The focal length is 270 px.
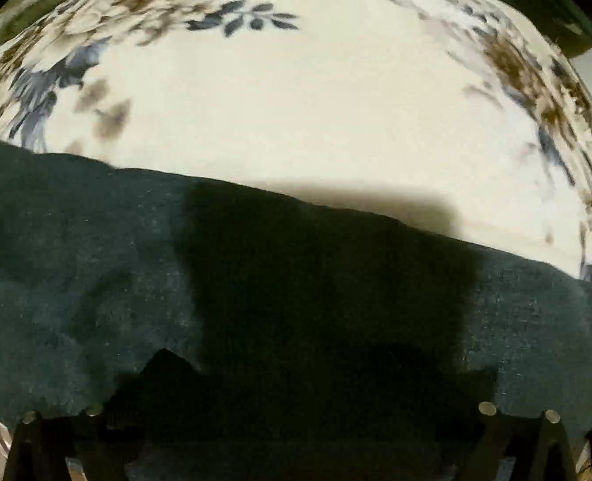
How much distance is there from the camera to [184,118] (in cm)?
14.0

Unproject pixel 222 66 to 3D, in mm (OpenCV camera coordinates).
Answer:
(-44, -109, 138)

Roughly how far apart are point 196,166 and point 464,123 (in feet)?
0.50

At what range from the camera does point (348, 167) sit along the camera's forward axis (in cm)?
13.1

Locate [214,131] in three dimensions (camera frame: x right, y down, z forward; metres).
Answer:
(-0.045, -0.062, 0.139)

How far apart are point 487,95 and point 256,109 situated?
0.15m

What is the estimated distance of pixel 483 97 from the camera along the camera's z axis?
12.6 cm

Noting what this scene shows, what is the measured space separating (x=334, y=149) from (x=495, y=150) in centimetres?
9.9

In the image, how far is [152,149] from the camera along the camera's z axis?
0.461 feet

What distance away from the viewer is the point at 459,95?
125mm

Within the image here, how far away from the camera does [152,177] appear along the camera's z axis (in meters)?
0.14

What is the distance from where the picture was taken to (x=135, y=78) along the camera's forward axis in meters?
0.15

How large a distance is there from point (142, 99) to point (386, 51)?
0.514ft

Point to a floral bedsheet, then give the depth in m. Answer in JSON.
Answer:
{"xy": [287, 117], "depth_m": 0.135}

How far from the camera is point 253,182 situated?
0.14m
